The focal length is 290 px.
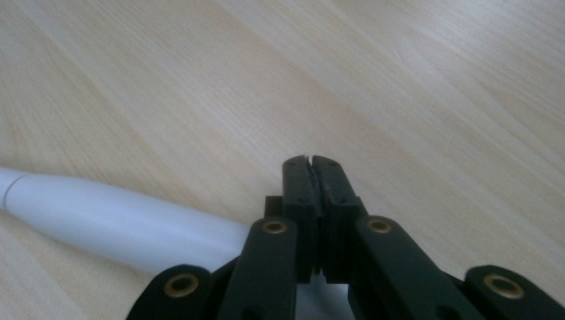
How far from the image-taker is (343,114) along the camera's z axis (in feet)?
0.475

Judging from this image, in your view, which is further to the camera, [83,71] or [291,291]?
[83,71]

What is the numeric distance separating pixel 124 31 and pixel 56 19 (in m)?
0.039

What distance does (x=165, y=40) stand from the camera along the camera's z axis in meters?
0.156

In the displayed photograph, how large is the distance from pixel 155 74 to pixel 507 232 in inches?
7.17

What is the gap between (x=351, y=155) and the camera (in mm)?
137

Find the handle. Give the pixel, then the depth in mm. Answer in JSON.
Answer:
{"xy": [120, 223], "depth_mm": 98}

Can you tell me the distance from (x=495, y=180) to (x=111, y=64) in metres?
0.198

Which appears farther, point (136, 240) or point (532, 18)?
point (532, 18)

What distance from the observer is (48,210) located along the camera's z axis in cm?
11.1

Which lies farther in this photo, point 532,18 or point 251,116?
point 532,18

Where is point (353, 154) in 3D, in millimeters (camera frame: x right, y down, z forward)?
(34, -3, 137)

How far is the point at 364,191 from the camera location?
130mm

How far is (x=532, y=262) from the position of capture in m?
0.122

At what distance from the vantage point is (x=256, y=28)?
0.532 feet

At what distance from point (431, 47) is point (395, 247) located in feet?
0.470

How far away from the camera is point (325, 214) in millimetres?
79

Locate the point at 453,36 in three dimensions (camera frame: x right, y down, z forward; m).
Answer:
(0.100, -0.072, 0.167)
